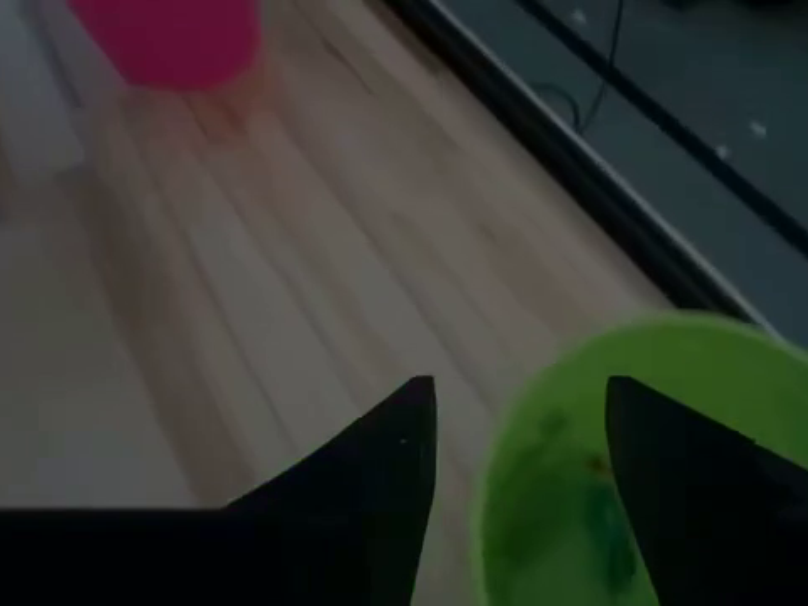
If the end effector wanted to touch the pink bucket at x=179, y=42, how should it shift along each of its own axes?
Left: 20.6 centimeters, up: 9.3 centimeters, forward: 29.9 centimeters

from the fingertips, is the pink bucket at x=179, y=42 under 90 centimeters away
Yep

